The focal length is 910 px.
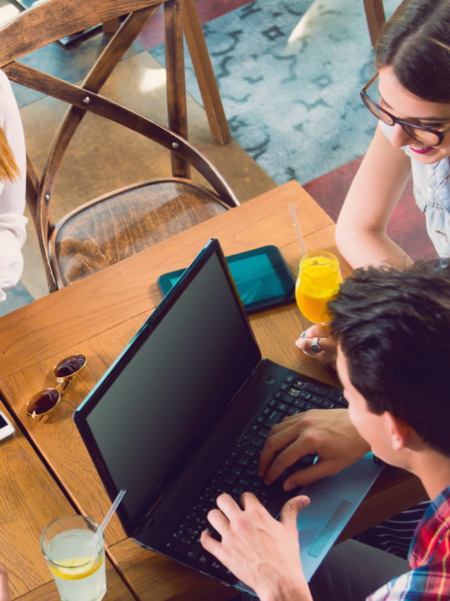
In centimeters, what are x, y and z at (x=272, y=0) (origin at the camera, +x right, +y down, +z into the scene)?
(18, -112, 345)

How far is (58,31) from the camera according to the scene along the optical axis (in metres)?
1.99

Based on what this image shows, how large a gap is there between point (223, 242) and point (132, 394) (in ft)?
1.69

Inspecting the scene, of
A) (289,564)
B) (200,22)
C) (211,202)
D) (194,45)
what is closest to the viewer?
(289,564)

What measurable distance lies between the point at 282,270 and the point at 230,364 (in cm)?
25

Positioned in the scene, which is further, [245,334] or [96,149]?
[96,149]

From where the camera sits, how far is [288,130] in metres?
3.06

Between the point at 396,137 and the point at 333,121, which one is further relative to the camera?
the point at 333,121

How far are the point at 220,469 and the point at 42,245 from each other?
2.91ft

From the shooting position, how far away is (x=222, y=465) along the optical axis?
1.42 meters

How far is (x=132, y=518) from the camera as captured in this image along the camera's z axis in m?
1.32

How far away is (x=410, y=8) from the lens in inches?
61.0

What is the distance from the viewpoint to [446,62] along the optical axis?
1494 millimetres

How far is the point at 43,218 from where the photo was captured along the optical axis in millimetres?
2134

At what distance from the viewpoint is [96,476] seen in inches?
55.7

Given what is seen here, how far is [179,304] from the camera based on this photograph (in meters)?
1.36

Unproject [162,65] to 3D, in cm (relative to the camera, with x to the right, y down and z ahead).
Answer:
(-23, -85, 332)

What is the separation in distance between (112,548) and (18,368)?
38 cm

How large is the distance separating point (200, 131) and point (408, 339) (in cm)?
208

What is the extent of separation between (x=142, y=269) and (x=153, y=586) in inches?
24.2

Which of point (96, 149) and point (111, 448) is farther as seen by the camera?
point (96, 149)

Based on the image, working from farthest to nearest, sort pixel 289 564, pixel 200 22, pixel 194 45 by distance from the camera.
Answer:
pixel 200 22, pixel 194 45, pixel 289 564

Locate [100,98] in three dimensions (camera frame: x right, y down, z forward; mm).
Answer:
(-288, -466, 2125)
